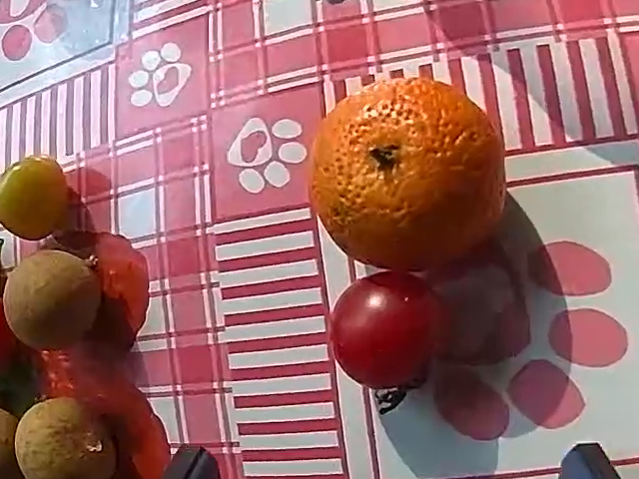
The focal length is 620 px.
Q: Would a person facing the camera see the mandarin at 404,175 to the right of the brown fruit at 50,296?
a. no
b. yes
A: a.
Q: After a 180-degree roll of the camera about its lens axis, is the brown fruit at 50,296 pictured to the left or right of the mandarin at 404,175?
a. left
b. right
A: b.
